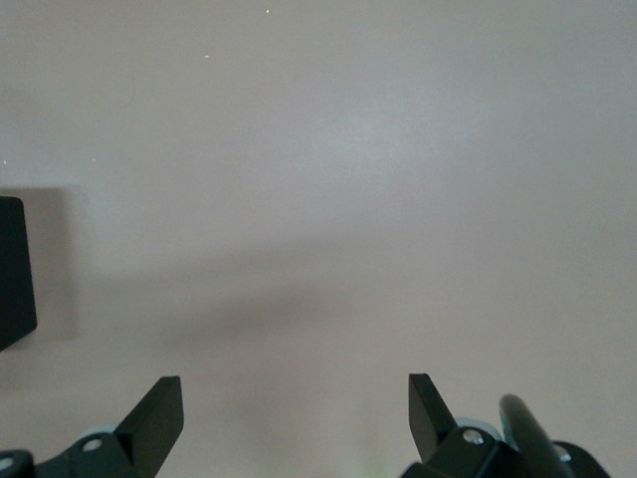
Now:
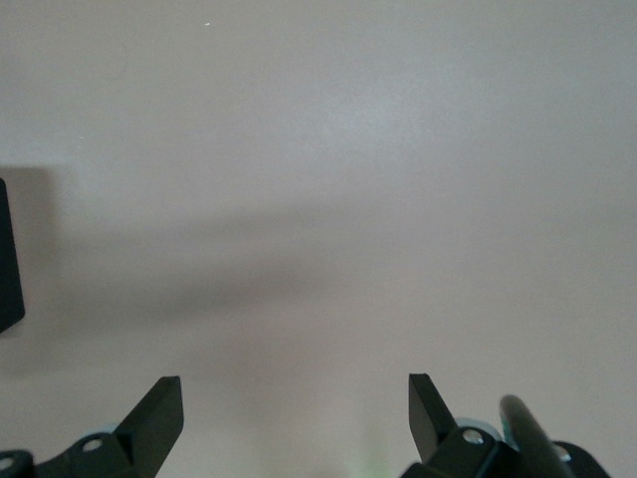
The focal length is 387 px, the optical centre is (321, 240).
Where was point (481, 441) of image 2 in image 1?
on the gripper
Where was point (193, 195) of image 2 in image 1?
[194, 210]
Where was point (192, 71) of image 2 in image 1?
[193, 98]
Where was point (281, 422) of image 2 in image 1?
[280, 428]
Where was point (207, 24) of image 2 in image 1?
[206, 56]
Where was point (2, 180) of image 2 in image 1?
[20, 200]
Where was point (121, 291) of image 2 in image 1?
[128, 302]
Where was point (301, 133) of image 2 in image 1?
[292, 151]
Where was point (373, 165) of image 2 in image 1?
[360, 178]
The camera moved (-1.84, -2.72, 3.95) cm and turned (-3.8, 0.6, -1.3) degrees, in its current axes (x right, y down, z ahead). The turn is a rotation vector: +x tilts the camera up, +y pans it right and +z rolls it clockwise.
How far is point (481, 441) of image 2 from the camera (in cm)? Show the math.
Match in image 1: it moves with the camera, so can't triangulate
Depth ≈ 10.0 cm
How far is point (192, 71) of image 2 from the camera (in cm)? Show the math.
Match in image 1: (193, 98)
Lens distortion: small
With the camera's turn undone = (193, 98) rotated by (3.8, -0.6, 1.3) degrees = (189, 64)
Parallax in y = 64 - 71 = -7 px, too small to triangulate
Depth ≈ 53.6 cm
